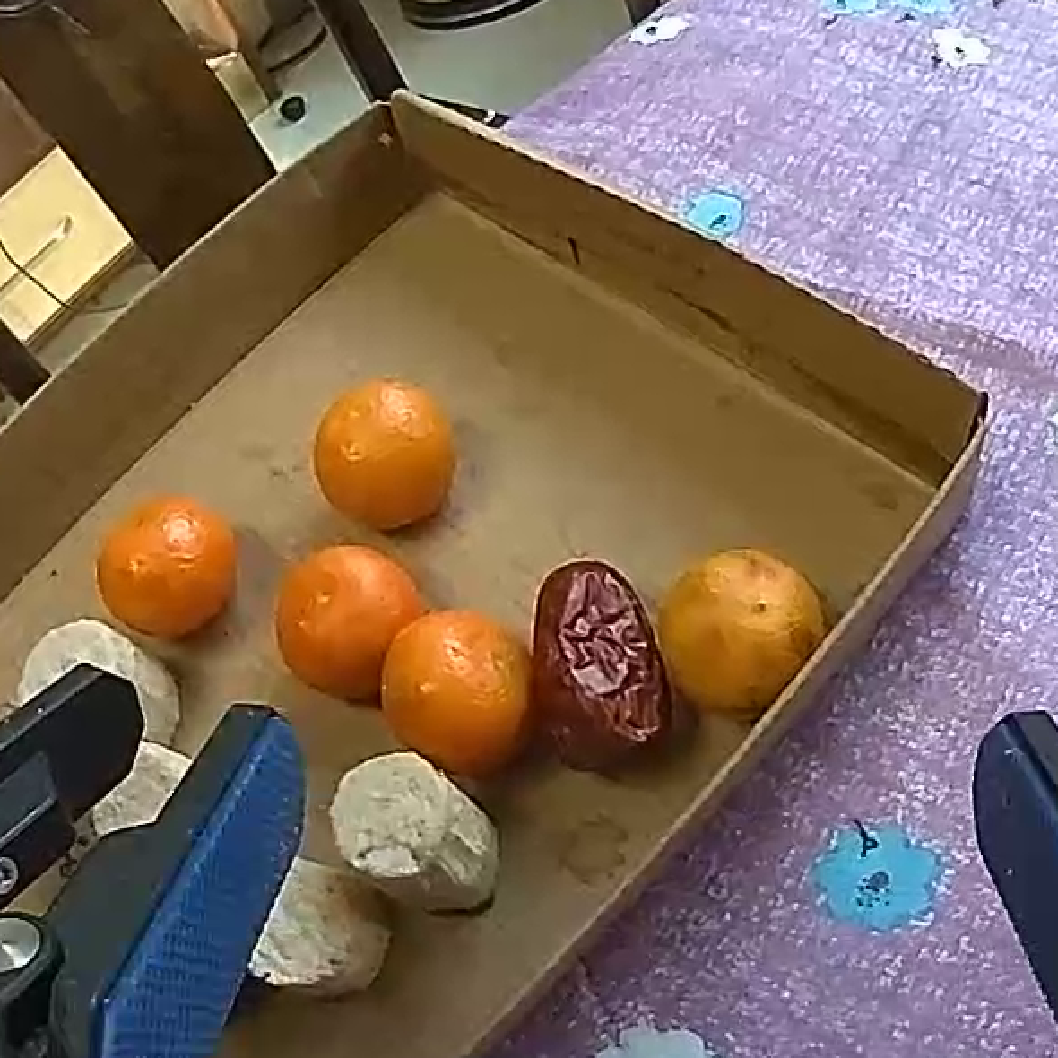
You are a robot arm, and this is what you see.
What's the actual width across the orange located at x=377, y=442?
Answer: about 3.4 cm
Could you estimate how far the mandarin located at x=167, y=555 is from the camera?
Answer: about 24.4 cm
Say the depth of the shallow cardboard tray.
Answer: about 27.8 cm
